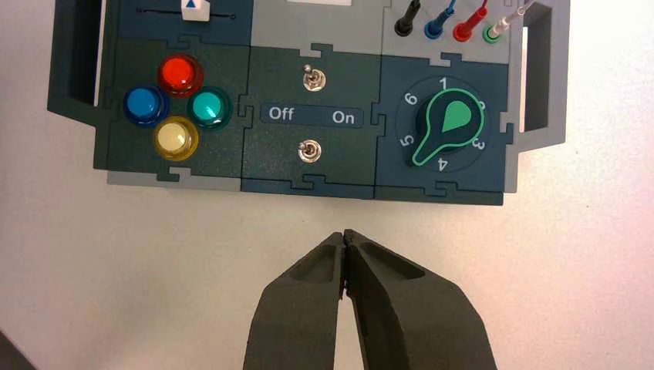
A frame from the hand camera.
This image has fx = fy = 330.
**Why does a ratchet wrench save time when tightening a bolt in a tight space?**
It turns the bolt in one direction and swings back freely, so you don't have to lift it off and reposition it.

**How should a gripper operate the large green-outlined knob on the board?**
Grip it gently on both sides and rotate it until it points to the number you want.

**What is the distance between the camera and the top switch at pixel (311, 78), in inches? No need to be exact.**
About 10 inches.

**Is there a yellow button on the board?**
Yes, there is a yellow button in the group of coloured buttons.

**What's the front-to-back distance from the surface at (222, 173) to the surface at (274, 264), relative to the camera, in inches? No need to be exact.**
About 3 inches.

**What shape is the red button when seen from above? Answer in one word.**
Round

